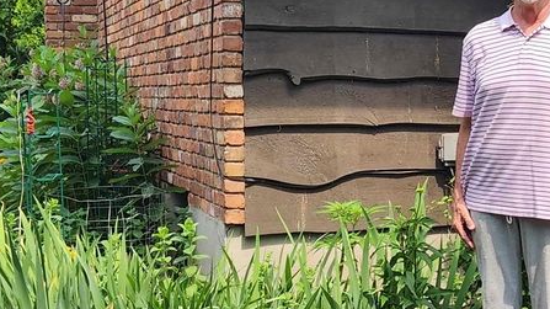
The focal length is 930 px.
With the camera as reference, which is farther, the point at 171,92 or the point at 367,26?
the point at 171,92

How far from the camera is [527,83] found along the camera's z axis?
9.78 feet

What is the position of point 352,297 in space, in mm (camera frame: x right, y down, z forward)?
(312, 575, 3739)

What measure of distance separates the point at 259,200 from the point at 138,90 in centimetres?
258

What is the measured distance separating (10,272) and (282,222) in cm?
134

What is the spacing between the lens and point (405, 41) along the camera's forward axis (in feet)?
15.5

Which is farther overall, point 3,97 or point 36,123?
point 3,97

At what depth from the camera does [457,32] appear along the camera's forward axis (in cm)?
479

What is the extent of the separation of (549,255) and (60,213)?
3.53 m

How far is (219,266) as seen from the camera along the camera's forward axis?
155 inches

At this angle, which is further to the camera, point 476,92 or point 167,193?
point 167,193

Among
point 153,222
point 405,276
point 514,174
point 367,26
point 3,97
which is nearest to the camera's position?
point 514,174

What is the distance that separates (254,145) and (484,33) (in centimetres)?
173

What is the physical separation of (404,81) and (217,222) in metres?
1.21

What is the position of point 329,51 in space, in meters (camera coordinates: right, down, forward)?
(0.27, -0.51, 4.65)

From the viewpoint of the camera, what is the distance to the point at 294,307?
3.78 meters

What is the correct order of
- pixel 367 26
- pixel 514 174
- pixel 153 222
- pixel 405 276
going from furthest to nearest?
pixel 153 222, pixel 367 26, pixel 405 276, pixel 514 174

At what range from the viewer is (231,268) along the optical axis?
152 inches

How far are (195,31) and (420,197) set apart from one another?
1.92 meters

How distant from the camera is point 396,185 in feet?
15.7

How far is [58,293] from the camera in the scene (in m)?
3.46

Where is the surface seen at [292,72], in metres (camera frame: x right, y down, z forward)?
(0.09, -0.40, 4.61)

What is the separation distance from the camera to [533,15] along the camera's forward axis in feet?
9.94
